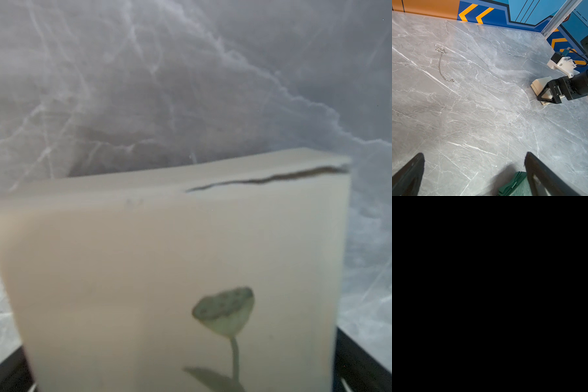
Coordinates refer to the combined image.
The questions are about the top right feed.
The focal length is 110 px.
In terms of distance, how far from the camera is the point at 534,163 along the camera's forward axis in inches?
3.53

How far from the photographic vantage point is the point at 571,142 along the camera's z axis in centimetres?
40.6

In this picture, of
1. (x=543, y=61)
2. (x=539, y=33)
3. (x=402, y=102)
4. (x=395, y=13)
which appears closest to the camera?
(x=402, y=102)

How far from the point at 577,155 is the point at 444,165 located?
40.6cm

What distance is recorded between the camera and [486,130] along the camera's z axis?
0.954 ft

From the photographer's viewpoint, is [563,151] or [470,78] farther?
[563,151]

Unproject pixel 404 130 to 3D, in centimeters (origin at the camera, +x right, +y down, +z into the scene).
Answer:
(-17.9, 6.3, 20.8)

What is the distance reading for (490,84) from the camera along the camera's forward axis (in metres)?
0.366

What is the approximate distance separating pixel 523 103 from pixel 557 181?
32.8 centimetres

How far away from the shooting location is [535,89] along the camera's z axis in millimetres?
434

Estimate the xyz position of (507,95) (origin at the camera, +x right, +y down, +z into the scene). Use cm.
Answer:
(5.5, -0.9, 37.6)

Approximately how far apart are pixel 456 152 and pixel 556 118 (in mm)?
362

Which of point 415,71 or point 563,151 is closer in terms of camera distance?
point 415,71

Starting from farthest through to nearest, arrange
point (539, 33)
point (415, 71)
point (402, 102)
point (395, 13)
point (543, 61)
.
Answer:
point (539, 33) > point (543, 61) > point (395, 13) > point (415, 71) > point (402, 102)

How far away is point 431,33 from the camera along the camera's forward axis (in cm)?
35.2

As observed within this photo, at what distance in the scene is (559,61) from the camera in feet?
1.247

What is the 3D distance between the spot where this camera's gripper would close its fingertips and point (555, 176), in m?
0.057

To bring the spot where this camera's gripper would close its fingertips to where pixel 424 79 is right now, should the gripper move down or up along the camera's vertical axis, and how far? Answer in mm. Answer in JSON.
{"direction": "up", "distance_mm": 95}

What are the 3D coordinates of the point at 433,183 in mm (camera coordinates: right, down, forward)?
(-107, 151, 197)

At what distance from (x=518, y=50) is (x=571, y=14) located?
0.409 m

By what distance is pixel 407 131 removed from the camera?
21.0 centimetres

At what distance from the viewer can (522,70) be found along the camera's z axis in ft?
1.545

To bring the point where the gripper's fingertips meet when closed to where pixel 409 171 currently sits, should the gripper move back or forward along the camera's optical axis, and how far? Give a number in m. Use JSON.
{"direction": "back", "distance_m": 0.029}

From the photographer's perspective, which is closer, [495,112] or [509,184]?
[509,184]

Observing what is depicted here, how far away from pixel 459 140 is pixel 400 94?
17.3 centimetres

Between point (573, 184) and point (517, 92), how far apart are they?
280 millimetres

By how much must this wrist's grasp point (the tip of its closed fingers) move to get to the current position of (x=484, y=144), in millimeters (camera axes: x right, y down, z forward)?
(-2, 58, 177)
